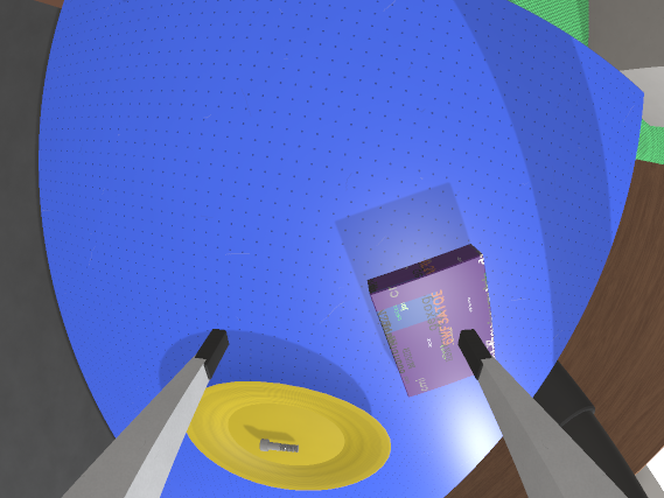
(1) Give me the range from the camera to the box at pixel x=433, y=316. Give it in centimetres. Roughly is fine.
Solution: 21 cm
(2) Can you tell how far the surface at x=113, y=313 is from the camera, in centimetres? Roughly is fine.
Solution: 25 cm
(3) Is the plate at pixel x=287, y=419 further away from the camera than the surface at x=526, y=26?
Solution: yes
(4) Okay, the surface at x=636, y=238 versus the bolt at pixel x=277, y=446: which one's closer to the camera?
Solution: the bolt at pixel x=277, y=446
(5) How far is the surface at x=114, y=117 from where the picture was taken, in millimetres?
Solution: 181 mm
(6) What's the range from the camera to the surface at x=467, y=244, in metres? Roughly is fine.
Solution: 0.21 m
